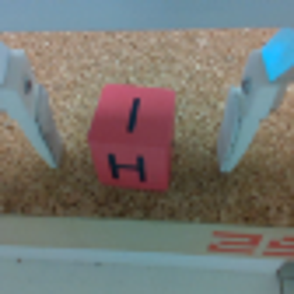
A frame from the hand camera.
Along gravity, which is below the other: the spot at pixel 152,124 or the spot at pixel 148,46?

the spot at pixel 148,46

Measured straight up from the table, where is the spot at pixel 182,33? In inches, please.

0.0 inches

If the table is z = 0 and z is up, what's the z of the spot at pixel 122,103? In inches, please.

1.4 inches

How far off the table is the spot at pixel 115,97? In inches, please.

1.4 inches

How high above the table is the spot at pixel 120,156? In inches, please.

1.0 inches

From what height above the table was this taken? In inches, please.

6.2 inches

